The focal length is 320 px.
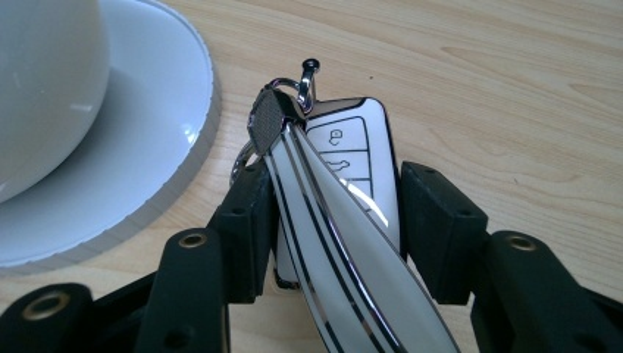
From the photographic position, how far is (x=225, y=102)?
0.178 m

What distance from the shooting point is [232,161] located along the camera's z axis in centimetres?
16.3

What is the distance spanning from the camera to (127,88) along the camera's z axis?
166 mm

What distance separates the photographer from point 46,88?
101mm

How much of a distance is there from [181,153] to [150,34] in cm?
8.5

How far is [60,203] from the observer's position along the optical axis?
0.453 ft

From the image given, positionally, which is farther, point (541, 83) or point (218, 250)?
point (541, 83)

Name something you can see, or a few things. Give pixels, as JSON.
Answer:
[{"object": "car key", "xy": [353, 183]}]

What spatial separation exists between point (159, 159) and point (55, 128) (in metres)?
0.042

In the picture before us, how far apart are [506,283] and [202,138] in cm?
13.7

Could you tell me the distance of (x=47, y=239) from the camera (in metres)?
0.131

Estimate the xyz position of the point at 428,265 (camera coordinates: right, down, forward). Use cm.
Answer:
(3.1, 2.4, 8.4)

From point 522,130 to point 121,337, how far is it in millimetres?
195

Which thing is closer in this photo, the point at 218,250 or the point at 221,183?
the point at 218,250

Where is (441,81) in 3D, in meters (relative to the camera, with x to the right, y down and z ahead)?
(0.076, -0.055, 0.185)

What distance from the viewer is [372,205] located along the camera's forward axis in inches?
3.83

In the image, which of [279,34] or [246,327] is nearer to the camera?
[246,327]

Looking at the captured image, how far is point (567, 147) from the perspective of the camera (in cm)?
16.7
